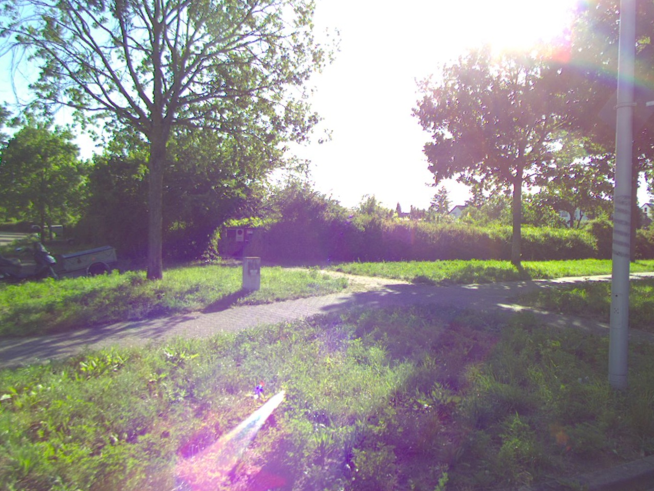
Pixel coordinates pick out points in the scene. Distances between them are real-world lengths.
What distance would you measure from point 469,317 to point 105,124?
30.4 feet

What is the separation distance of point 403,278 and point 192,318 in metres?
8.18

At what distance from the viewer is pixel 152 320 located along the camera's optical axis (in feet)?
26.7

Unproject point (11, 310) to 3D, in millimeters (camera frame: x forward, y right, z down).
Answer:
(8556, -5249, 1040)

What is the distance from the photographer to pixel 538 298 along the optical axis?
36.2ft

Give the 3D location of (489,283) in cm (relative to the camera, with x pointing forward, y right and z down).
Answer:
(1407, 451, 100)

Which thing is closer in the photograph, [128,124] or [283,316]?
[283,316]

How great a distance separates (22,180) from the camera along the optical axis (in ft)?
87.1

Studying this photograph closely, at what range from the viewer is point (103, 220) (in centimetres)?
2012

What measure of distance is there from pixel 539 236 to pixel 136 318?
93.2 feet

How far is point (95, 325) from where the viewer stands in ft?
25.7

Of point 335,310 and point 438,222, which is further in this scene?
point 438,222

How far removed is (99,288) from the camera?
968 cm

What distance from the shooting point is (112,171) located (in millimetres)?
22012

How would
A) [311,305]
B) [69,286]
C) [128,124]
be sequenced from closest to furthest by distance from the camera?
[311,305]
[69,286]
[128,124]

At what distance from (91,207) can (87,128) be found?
25.5 ft

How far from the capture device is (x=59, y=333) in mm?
7328

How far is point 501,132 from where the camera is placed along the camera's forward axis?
22341mm

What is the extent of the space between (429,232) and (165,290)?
1985 centimetres

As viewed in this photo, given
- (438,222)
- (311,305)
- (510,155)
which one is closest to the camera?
(311,305)

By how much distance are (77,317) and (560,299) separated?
29.5ft

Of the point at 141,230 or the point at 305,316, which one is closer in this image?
the point at 305,316

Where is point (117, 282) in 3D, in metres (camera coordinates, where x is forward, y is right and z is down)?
(10.60, -4.33, 0.73)
